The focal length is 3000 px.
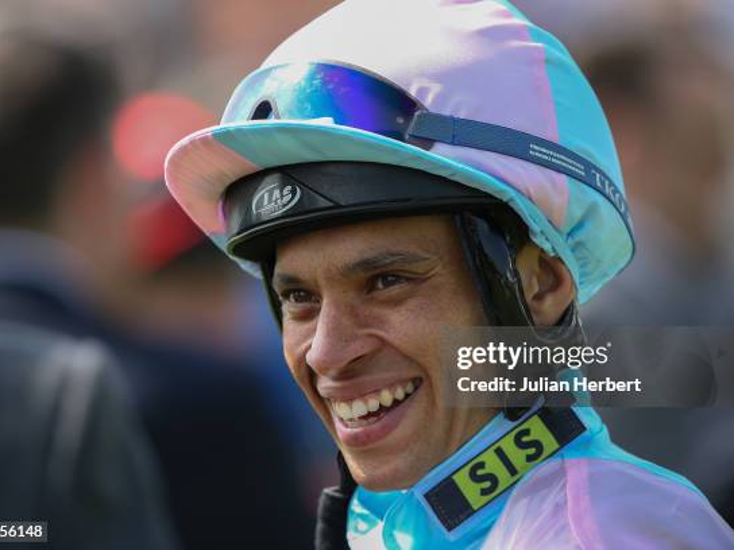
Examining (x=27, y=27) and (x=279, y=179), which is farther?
(x=27, y=27)

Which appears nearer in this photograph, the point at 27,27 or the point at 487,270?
the point at 487,270

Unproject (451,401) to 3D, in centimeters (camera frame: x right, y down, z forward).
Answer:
(16, 24, 573)

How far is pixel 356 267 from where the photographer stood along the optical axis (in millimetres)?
5695

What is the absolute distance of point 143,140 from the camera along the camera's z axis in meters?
12.7

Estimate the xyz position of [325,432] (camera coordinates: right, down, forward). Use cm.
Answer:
(-15, 59, 1130)

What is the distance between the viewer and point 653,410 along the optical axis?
874 centimetres

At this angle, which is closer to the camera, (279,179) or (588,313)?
(279,179)

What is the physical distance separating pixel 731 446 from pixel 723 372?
9.40 feet

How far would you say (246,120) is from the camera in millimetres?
5867

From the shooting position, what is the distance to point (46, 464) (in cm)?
673

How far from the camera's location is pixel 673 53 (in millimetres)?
11180

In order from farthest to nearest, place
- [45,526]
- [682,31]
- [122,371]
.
[682,31]
[122,371]
[45,526]

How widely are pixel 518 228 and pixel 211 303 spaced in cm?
466

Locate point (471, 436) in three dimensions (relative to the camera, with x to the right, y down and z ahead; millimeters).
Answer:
(201, 310, 5762)

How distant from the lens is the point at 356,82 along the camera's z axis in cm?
561

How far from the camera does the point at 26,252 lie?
8.15m

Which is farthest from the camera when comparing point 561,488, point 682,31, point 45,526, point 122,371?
point 682,31

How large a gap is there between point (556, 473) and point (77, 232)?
3.45 m

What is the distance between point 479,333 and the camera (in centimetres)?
576

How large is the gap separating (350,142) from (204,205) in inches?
40.9

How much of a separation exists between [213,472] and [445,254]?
10.1 feet

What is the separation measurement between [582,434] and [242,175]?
3.09 ft
